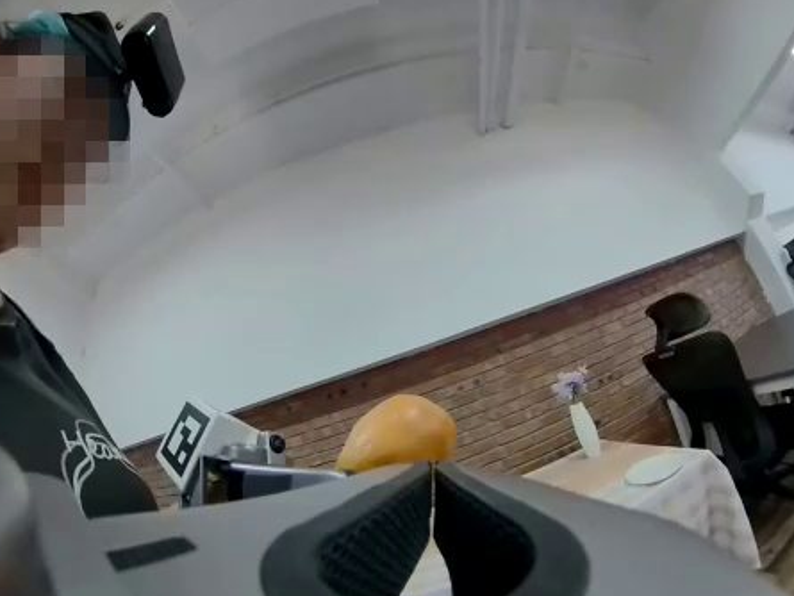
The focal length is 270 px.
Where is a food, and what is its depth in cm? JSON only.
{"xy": [395, 432], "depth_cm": 16.6}
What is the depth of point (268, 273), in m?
1.428
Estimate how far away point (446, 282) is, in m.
1.339
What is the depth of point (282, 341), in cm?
129.8
